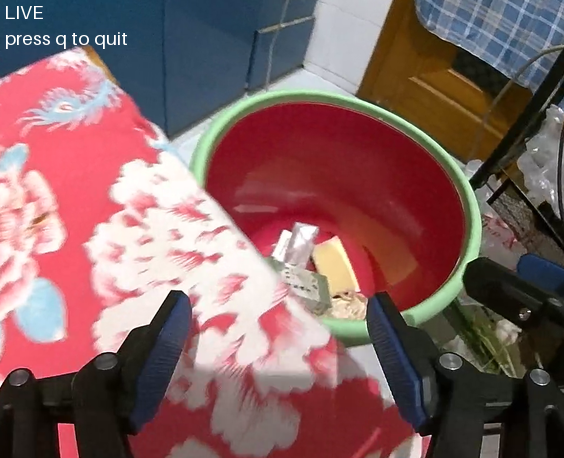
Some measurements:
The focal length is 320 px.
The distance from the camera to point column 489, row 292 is 0.115 meters.
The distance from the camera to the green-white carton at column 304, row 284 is 0.406 meters.
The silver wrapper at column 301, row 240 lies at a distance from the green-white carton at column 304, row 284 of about 0.070 meters.
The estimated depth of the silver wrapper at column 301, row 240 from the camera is 0.451 meters.
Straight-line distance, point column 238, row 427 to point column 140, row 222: 0.119 meters.
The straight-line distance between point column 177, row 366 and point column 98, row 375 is 0.072 meters.
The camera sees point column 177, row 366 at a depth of 0.135 meters.
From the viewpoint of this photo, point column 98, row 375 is 0.068 meters away.
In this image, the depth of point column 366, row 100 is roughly 1.257 meters.
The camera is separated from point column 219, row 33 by 0.776 meters.
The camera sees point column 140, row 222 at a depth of 0.171 meters.
